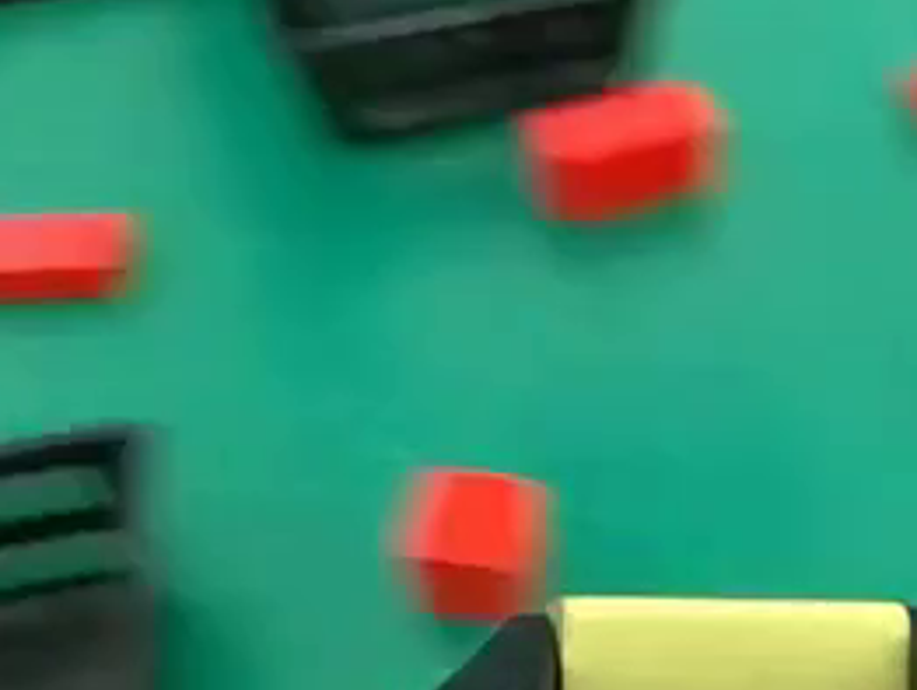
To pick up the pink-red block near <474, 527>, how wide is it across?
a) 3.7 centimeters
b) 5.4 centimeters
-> a) 3.7 centimeters
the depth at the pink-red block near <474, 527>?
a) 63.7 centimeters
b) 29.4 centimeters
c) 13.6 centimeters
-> b) 29.4 centimeters
